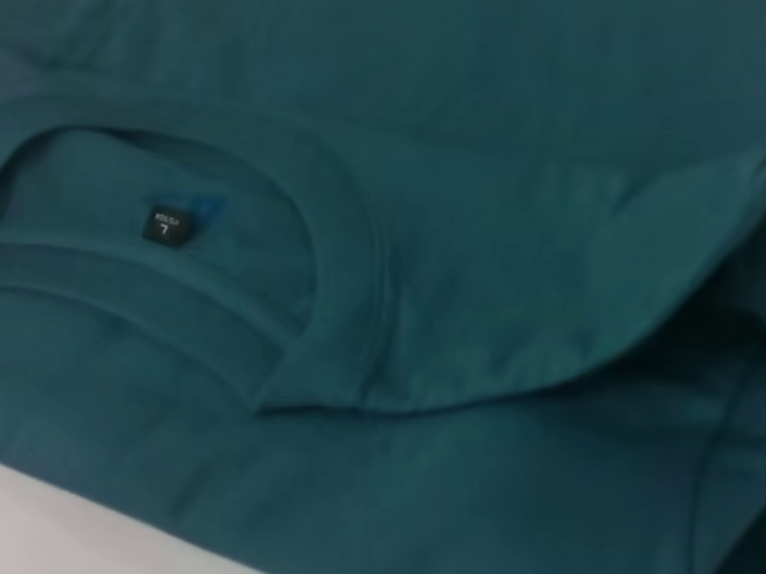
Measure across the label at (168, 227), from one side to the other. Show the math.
Actual size ≈ 1.6 cm
Opposite edges: (163, 244), (175, 208)
Apparent size = √((175 - 163)² + (244 - 208)²) = 38 px
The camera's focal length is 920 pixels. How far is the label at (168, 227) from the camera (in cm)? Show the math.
Depth = focal length · actual size / apparent size = 920 · 1.6 / 38 = 38.7 cm
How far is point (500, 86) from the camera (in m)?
0.370
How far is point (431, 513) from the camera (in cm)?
27.0
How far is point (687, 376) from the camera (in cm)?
28.5
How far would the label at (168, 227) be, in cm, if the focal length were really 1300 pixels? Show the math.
Depth = focal length · actual size / apparent size = 1300 · 1.6 / 38 = 54.7 cm
